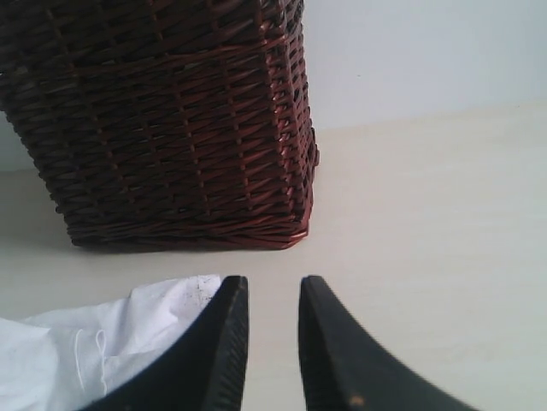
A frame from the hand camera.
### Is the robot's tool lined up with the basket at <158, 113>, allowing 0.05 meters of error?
No

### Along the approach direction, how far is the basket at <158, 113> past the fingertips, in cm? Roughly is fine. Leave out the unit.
26

